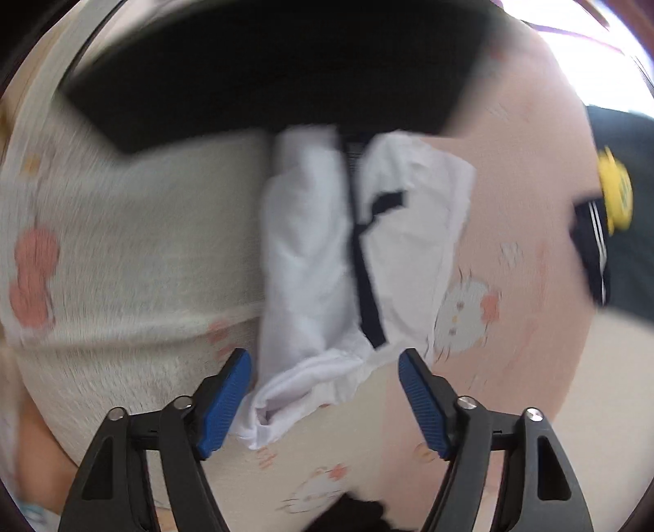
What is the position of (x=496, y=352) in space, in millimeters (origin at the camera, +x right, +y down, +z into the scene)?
(374, 158, 445)

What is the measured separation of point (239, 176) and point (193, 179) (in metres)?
0.034

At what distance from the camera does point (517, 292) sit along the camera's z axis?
407mm

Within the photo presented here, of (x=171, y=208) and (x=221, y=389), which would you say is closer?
(x=221, y=389)

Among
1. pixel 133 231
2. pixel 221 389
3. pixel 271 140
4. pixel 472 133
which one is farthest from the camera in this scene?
pixel 472 133

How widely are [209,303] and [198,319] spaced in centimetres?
1.3

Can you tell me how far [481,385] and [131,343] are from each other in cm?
62.9

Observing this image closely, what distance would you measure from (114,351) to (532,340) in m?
0.654

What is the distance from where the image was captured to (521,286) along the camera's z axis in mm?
402

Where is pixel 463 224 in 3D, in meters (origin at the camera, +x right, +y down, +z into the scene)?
(0.250, -0.101, 0.401)

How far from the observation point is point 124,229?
0.108m

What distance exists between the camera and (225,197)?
0.150 m

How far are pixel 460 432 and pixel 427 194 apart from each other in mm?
344

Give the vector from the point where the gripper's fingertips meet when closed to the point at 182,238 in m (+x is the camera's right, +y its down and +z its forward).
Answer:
(-0.088, -0.062, 0.004)

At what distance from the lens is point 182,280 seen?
0.139 metres

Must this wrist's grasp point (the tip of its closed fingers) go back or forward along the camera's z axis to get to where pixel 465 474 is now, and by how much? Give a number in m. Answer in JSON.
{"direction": "back", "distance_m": 0.088}

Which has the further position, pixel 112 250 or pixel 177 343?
pixel 177 343

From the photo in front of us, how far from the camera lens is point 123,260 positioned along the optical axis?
0.362 feet

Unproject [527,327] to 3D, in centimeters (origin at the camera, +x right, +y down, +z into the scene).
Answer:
(43.0, 10.1, 40.5)

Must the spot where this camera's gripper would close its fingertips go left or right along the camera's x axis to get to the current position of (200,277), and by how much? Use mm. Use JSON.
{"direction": "left", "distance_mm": 81}

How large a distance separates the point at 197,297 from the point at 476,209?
471 millimetres

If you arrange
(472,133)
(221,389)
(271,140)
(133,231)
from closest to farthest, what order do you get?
(221,389), (133,231), (271,140), (472,133)

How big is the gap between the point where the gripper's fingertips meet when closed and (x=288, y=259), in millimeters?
60

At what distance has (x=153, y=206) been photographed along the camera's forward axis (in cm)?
11.8

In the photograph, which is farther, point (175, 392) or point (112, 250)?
point (175, 392)

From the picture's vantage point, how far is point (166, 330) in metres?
0.135

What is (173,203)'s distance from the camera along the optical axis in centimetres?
12.6
